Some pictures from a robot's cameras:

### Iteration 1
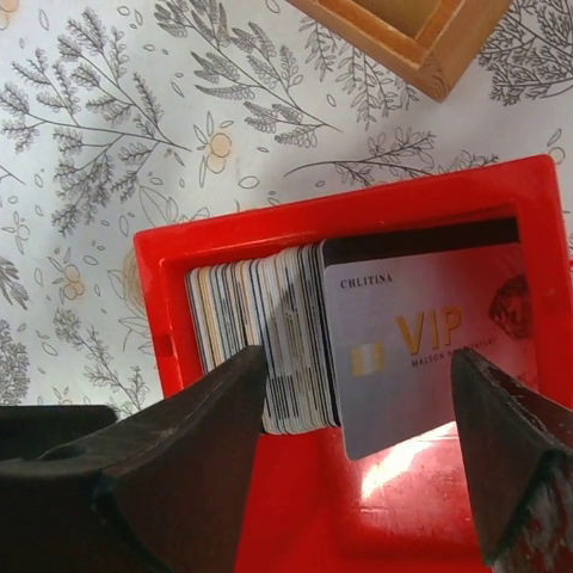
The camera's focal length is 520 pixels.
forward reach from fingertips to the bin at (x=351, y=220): 2.0 centimetres.

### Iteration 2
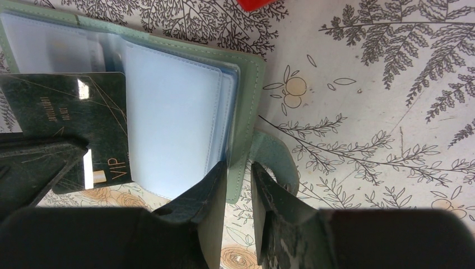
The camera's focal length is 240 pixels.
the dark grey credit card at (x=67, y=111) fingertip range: 10.1 centimetres.

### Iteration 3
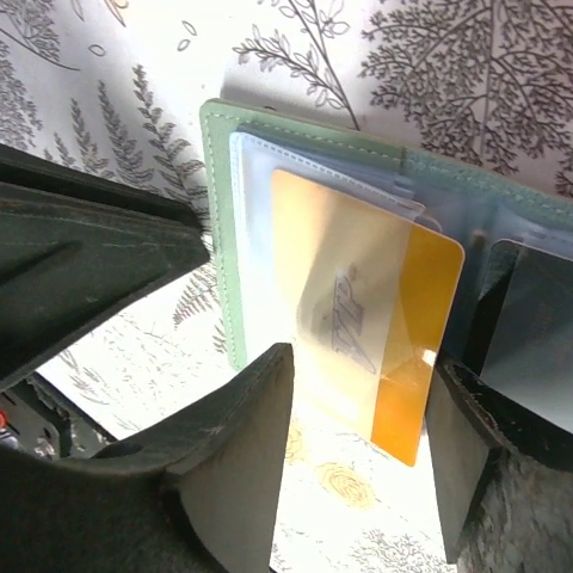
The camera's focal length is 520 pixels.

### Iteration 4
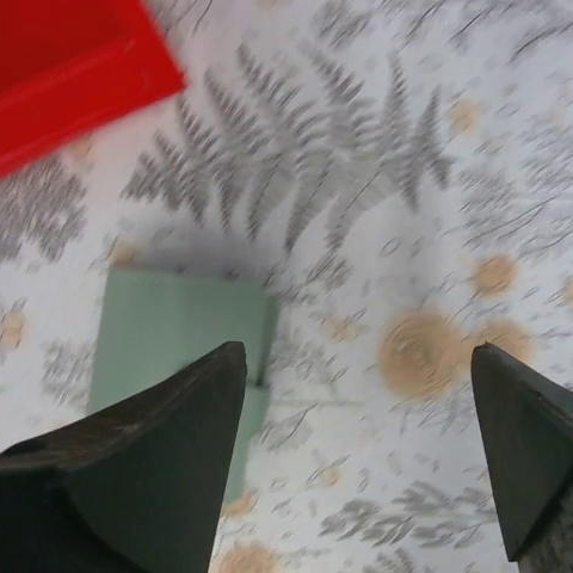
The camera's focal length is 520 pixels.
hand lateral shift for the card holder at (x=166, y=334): 9.2 centimetres left.
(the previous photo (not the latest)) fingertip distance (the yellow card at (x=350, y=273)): 2.7 centimetres.
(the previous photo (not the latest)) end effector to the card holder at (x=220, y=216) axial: 3.9 centimetres.
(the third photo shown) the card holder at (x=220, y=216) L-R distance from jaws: 4.3 centimetres left.
